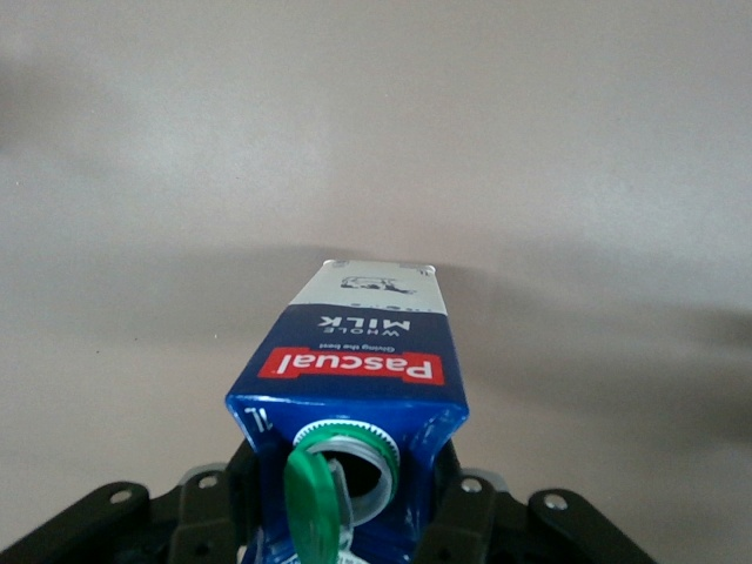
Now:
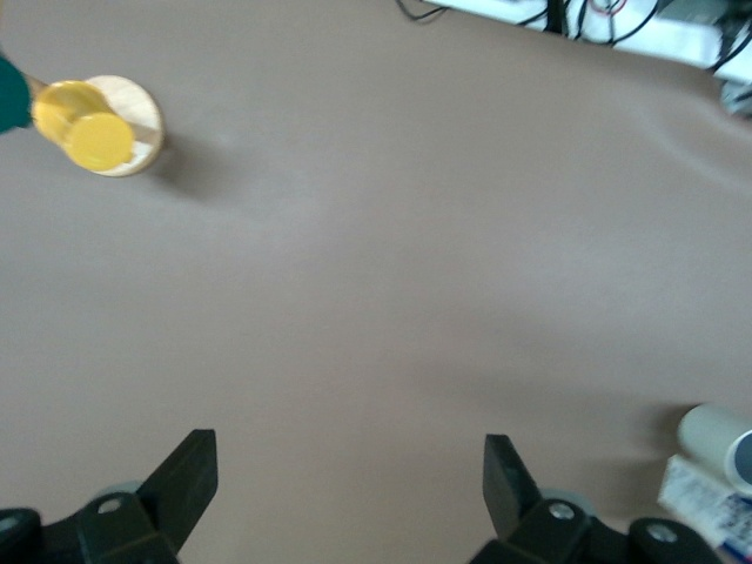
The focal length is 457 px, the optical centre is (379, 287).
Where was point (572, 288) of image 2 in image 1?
[605, 256]
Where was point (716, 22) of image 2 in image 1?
out of view
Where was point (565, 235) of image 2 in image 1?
[593, 168]
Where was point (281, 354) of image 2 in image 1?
[154, 376]
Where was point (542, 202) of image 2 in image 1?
[552, 113]
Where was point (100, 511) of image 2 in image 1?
on the gripper
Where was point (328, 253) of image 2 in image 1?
[205, 219]
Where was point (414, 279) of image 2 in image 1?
[344, 253]
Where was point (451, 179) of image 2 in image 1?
[395, 82]
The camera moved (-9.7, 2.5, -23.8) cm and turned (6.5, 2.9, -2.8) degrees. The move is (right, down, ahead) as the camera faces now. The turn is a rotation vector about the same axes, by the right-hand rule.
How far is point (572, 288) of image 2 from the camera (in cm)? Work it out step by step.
Same point in image 1: (605, 256)
Lens distortion: small
Corrected for the turn = (605, 256) rotated by (-6.5, -2.9, 2.8) degrees = (577, 318)
Parallax in y = 318 − 288 = 30 px
Pixels from centre = 318 − 287 = 31 px
Depth = (focal length × move down − pixels from centre × move ahead) / parallax = (457 × 2.5 − 31 × (-23.8)) / 30 = (1142.5 − (-737.8)) / 30 = 1880.3 / 30 = 62.7 cm
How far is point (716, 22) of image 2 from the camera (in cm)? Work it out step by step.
Same point in image 1: out of view, so can't triangulate
Depth ≈ 58.9 cm
